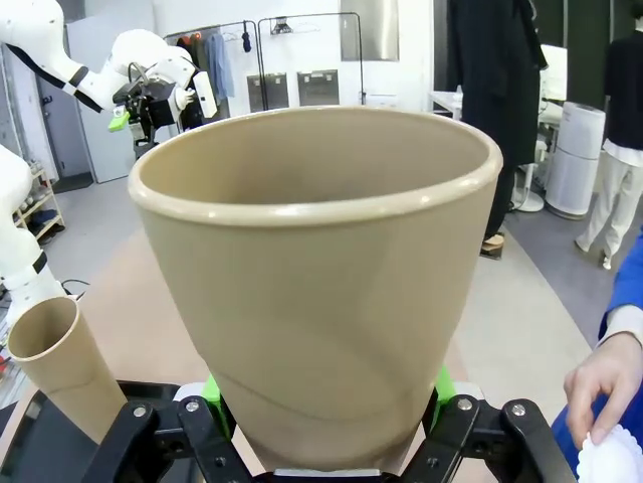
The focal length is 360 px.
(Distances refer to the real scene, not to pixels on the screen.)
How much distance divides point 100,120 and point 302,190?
13.942ft

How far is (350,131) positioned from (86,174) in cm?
500.5

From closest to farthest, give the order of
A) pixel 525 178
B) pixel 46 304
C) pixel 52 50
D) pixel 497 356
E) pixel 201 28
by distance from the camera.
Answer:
1. pixel 46 304
2. pixel 52 50
3. pixel 497 356
4. pixel 525 178
5. pixel 201 28

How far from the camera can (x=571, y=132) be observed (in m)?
2.014

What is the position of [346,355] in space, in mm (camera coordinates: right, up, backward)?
(4, -20, -68)

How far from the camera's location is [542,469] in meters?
0.067

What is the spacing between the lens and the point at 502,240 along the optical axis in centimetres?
202.8

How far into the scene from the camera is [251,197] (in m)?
0.115

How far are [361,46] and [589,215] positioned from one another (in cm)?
260.5

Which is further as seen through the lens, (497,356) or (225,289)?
(497,356)

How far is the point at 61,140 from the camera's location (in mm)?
3636

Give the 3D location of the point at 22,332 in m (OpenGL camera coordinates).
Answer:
(-0.291, -0.077, -0.255)

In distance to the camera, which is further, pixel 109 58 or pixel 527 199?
pixel 527 199

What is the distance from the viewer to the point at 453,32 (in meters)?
1.715

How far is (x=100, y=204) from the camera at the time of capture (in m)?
3.069

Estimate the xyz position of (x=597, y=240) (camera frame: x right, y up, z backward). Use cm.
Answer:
(187.5, 7.3, -205.0)

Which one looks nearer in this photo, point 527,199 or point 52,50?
point 52,50

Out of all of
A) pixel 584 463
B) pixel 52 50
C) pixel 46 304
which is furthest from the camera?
pixel 52 50

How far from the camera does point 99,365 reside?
286 millimetres

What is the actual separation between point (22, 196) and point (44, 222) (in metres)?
2.748

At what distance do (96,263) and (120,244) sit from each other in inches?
9.87

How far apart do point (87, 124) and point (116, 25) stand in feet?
3.718

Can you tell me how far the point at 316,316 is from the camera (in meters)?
0.062
